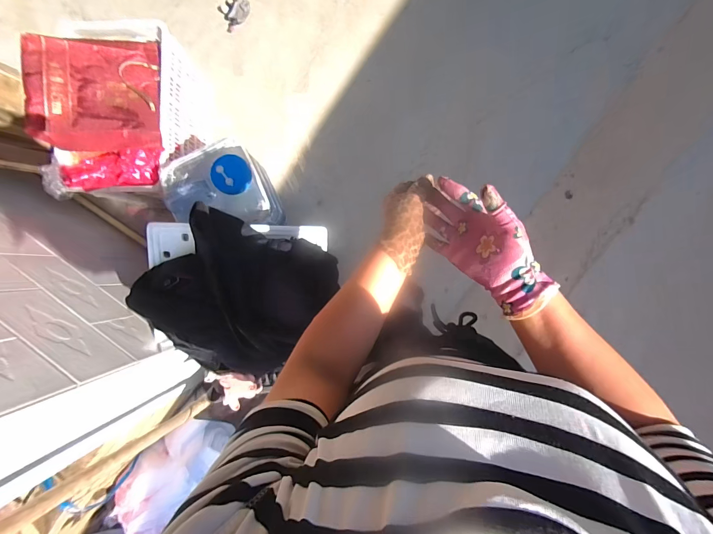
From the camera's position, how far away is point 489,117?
4.552ft

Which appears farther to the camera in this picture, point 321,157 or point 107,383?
point 321,157

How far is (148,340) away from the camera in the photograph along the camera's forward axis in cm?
80.5

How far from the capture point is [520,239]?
1.205 ft

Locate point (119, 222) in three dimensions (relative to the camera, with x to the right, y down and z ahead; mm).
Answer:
(-939, -178, 1306)

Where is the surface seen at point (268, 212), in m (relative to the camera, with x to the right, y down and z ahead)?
(-0.265, -0.163, 0.990)

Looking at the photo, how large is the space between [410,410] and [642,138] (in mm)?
1562

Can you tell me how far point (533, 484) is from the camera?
16.8 cm

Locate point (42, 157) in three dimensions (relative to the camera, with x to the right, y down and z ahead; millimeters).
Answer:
(-1064, -373, 1118)

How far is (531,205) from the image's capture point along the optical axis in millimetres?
1355

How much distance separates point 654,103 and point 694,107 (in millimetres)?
201

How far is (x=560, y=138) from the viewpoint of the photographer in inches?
50.29

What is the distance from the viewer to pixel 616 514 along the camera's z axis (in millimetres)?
155

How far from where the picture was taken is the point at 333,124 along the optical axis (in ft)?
4.235

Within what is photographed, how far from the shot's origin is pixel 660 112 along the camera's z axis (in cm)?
122.6

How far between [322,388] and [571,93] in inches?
56.82

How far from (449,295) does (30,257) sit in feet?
4.105

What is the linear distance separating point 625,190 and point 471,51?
800 mm

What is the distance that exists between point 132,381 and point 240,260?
428 mm

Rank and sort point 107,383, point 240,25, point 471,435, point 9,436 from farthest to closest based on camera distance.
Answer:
point 240,25 > point 107,383 > point 9,436 > point 471,435

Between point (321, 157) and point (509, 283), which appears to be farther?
point (321, 157)

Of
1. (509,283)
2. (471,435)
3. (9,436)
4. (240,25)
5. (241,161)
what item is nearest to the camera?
(471,435)

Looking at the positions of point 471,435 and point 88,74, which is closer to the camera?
point 471,435
